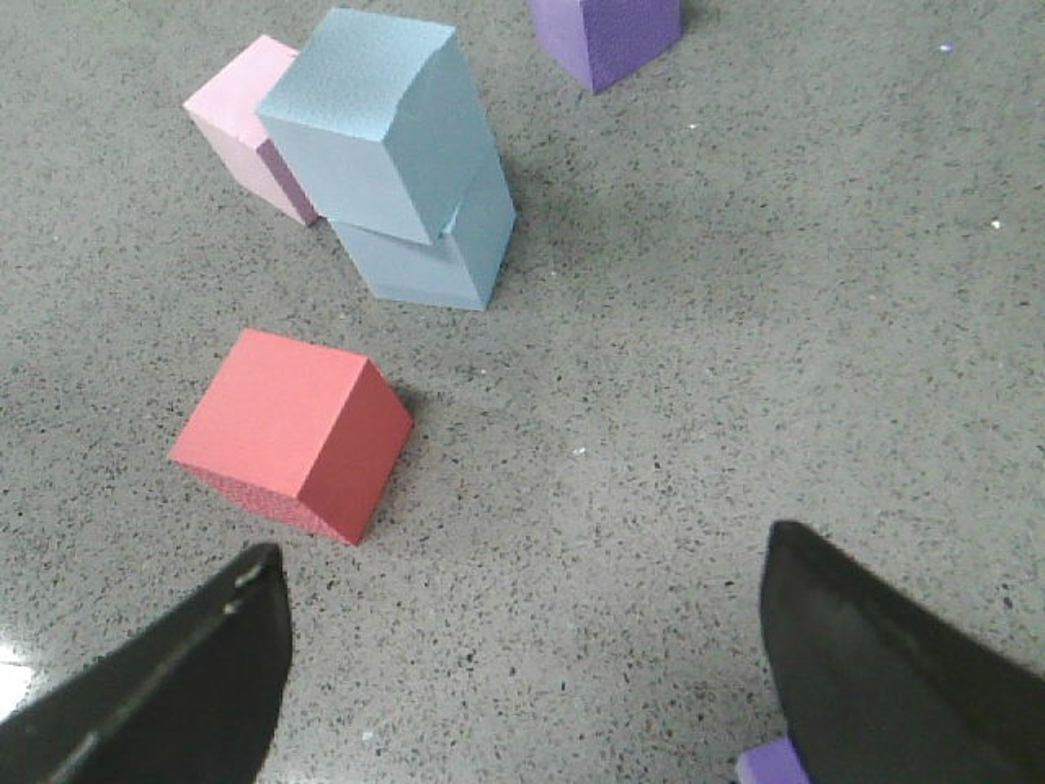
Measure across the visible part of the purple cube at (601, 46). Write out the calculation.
Actual size ≈ 7.1 cm
Edges: (542, 46), (668, 46)
Size in the image = 668 - 542 = 126 px
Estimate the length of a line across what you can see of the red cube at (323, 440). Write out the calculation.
Actual size ≈ 8.3 cm
Edges: (208, 389), (391, 470)
Size in the image = √((391 - 208)² + (470 - 389)²) = 200 px
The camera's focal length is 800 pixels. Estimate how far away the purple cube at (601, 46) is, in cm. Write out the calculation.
Depth = focal length × actual size / size in the image = 800 × 7.1 / 126 = 45.1 cm
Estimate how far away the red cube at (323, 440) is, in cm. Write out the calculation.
Depth = focal length × actual size / size in the image = 800 × 8.3 / 200 = 33.2 cm
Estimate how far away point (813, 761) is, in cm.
10.1
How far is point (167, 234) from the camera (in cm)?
46.0
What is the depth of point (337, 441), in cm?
31.0
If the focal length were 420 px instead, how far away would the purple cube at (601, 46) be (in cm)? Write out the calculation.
Depth = focal length × actual size / size in the image = 420 × 7.1 / 126 = 23.7 cm
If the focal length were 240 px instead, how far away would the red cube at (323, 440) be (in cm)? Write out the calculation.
Depth = focal length × actual size / size in the image = 240 × 8.3 / 200 = 10.0 cm
